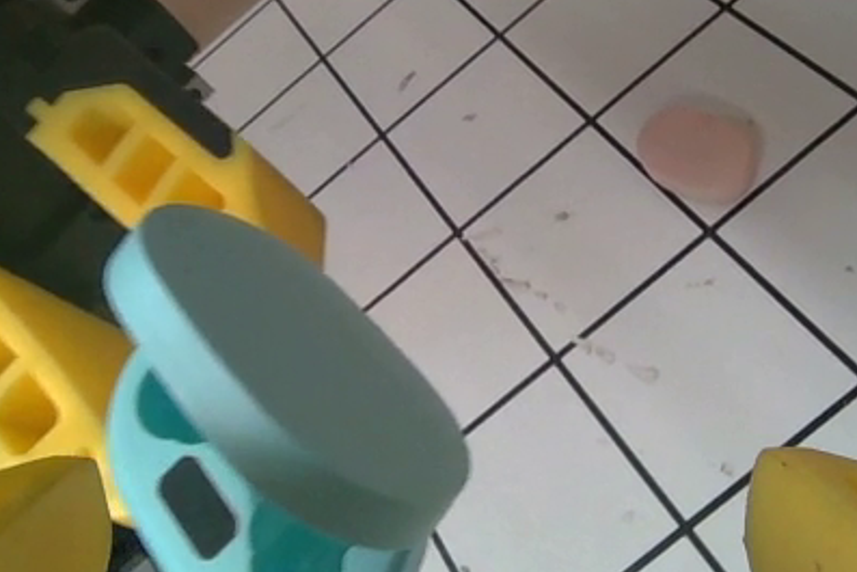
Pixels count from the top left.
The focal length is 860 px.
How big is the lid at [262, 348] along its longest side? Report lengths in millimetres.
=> It comes to about 54 mm.
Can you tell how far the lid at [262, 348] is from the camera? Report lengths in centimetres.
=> Maybe 10.8 cm.
